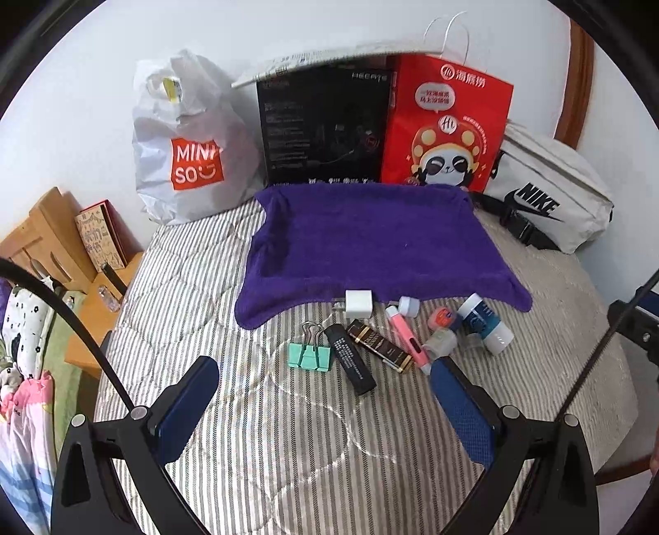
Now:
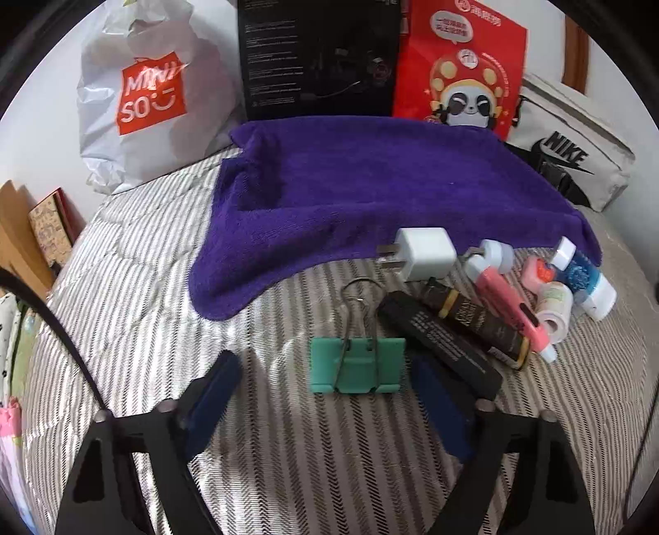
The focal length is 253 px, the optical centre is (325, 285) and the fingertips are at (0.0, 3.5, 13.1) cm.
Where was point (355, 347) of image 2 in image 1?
[308, 349]
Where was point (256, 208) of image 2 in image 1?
[271, 274]
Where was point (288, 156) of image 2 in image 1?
[294, 217]
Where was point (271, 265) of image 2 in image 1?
[277, 303]
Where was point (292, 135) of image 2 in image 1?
[299, 200]
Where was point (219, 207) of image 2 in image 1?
[251, 266]
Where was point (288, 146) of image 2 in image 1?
[295, 210]
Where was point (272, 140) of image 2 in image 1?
[284, 205]
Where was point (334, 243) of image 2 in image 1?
[310, 294]
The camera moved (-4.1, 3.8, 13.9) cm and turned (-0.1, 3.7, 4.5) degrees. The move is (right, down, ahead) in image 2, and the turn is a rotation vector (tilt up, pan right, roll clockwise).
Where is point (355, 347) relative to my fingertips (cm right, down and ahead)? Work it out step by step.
Same point in image 1: (308, 349)
Lens distortion: small
With the camera's turn undone = (308, 349) rotated by (0.1, -3.7, -4.5) degrees = (297, 351)
Shift in x = 297 - 355 = -58 px
Pixels from centre = 297 - 325 = -28 px
Depth = (focal length * move right - pixels from centre * move ahead) / shift = (253 * (-4.1) - (-28) * 13.9) / (-58) = (-1037.3 - (-389.2)) / (-58) = -648.1 / (-58) = 11.2 cm
Right of the camera = (x - centre x) * depth / focal length = (355 - 325) * 11.2 / 253 = 1.3 cm
Down from the camera = (y - centre y) * depth / focal length = (347 - 285) * 11.2 / 253 = 2.7 cm
Offset = (right, down, depth) - fingertips = (1.3, 2.7, 11.2) - (0.0, 3.5, 13.1) = (1.3, -0.8, -1.9) cm
Between the fingers? maybe
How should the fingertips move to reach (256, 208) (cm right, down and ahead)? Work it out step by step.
Same point in image 1: (271, 274)
Lens distortion: too large to triangulate
Depth ~ 15.0 cm
Right of the camera ~ -4.3 cm
Down from the camera ~ -4.9 cm
Offset = (right, down, depth) - fingertips = (-4.3, -4.9, 15.0) - (0.0, 3.5, 13.1) = (-4.3, -8.4, 1.9) cm
Between the fingers? no
